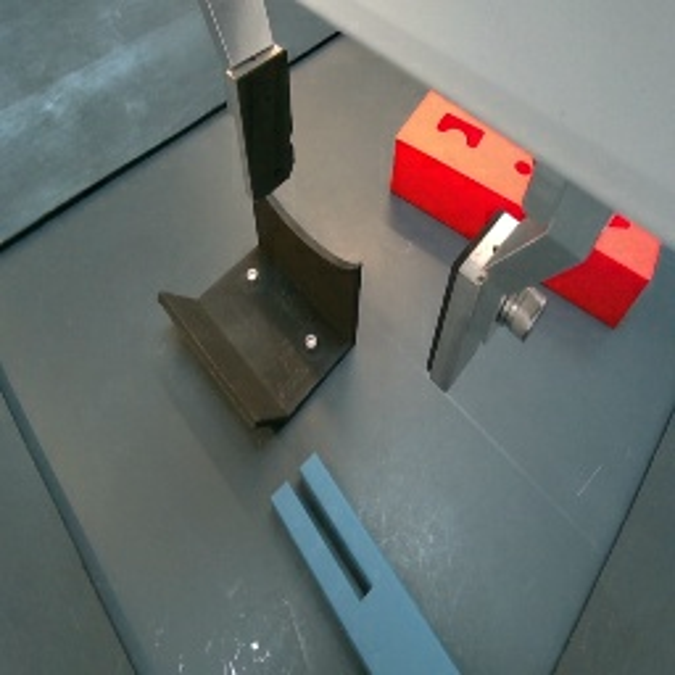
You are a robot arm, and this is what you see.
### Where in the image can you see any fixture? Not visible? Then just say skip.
(275,325)

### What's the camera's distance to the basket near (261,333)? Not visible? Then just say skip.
skip

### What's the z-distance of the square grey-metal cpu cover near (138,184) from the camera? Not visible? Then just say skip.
skip

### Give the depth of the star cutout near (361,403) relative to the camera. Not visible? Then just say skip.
skip

